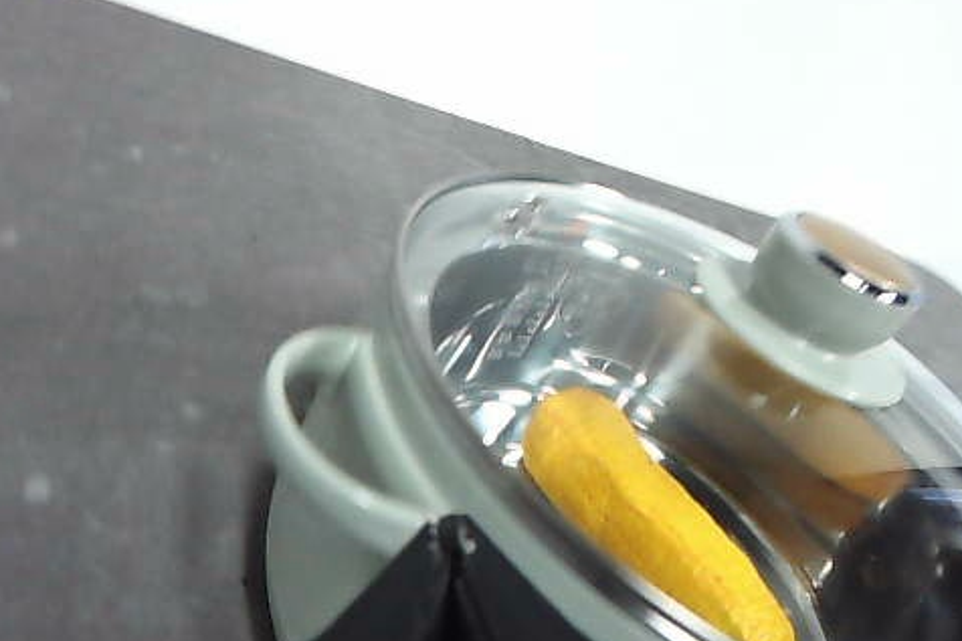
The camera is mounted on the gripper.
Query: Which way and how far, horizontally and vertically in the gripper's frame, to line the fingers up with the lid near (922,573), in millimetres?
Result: Go 168 millimeters to the right and 116 millimeters down.
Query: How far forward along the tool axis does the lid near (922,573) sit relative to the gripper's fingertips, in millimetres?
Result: Estimated 178 millimeters.
